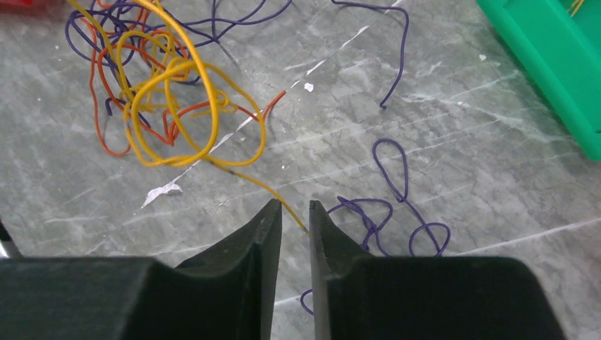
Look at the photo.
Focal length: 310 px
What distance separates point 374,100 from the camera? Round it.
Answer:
22 cm
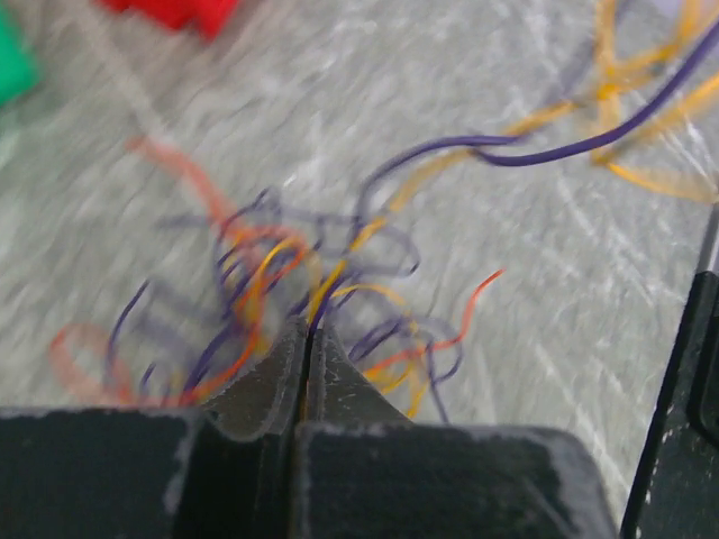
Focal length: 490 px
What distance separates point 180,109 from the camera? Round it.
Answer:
24 cm
